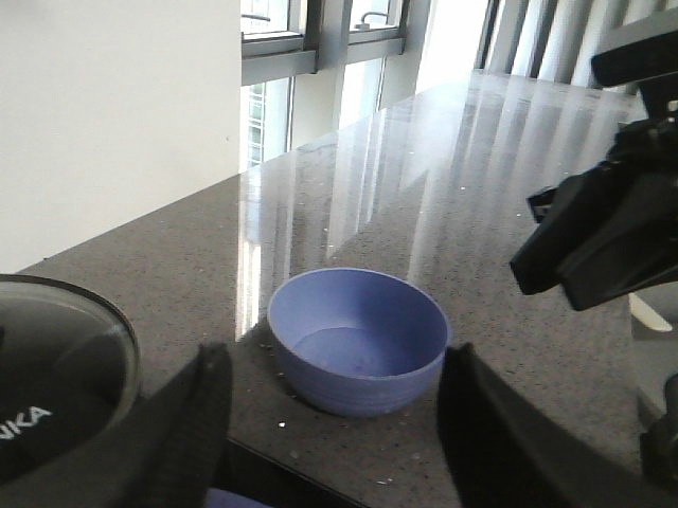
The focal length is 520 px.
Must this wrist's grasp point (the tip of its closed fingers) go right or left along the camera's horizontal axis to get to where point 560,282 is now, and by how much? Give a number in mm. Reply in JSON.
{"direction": "right", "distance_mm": 112}

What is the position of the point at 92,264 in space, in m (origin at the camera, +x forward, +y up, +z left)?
(0.561, -0.033, 0.263)

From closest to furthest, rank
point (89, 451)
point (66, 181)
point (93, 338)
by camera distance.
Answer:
point (89, 451), point (93, 338), point (66, 181)

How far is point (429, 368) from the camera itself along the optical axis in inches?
14.76

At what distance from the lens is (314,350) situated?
1.492 feet

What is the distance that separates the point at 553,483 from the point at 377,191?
0.782 meters

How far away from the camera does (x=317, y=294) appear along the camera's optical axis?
1.536ft

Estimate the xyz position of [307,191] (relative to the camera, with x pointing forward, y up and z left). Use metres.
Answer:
(0.809, 0.065, 0.050)

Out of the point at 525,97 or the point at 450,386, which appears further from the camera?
the point at 525,97

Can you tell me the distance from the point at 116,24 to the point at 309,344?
1.294 ft

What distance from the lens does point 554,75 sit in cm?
221.0

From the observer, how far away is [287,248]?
644mm

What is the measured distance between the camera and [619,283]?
250mm

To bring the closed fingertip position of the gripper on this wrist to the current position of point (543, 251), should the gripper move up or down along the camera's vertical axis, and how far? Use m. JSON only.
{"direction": "up", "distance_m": 0.023}

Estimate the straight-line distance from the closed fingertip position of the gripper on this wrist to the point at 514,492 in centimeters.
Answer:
4.9

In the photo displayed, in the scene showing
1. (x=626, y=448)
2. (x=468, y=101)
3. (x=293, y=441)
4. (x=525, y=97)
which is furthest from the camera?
(x=525, y=97)

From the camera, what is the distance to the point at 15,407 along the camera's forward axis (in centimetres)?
20.1

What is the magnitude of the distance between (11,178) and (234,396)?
30.1cm

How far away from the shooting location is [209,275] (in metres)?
0.570

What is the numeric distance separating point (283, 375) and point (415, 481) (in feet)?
0.400

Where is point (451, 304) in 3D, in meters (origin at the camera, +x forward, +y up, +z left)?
(0.570, -0.078, -0.122)

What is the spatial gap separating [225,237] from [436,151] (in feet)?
1.851

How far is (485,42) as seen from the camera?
227.4cm

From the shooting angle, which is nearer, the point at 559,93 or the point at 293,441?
the point at 293,441

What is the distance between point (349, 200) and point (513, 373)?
0.389 metres

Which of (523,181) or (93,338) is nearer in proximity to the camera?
(93,338)

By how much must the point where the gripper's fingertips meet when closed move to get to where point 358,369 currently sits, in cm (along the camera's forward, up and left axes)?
(32.8, -8.3, -1.6)
